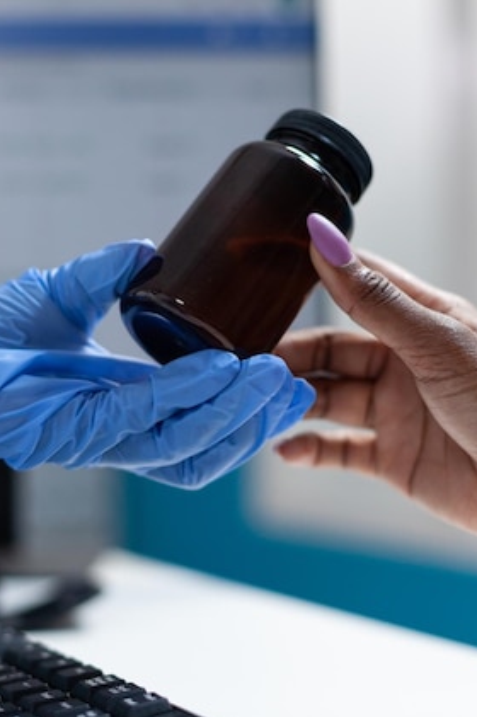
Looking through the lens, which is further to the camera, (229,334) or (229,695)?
(229,695)

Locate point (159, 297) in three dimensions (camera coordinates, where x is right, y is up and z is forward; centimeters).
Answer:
(-4, 3, 61)

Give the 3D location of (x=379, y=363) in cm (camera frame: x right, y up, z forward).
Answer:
(9, 0, 82)

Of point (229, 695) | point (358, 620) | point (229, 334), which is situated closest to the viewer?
point (229, 334)

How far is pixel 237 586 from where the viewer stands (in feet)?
3.84

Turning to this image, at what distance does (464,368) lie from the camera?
2.10 ft

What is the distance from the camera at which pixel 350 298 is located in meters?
0.64

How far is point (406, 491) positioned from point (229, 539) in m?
0.60

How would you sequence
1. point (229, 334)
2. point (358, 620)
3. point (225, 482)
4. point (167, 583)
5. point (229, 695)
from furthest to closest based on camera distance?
1. point (225, 482)
2. point (167, 583)
3. point (358, 620)
4. point (229, 695)
5. point (229, 334)

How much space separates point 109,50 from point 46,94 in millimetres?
66

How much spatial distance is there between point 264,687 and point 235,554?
626 millimetres

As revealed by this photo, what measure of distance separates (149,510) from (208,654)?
631 mm

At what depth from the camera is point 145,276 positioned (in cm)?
64

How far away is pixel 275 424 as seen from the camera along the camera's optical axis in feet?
2.15

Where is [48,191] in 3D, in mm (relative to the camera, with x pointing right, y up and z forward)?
(-163, 143, 1096)

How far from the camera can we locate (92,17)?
3.58 ft

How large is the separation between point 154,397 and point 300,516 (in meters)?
0.73

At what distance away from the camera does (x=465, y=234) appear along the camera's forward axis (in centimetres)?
111

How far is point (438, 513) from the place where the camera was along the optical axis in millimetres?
783

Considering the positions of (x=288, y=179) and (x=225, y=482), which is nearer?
(x=288, y=179)

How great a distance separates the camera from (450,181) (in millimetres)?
1127

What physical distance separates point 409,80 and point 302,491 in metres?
0.43
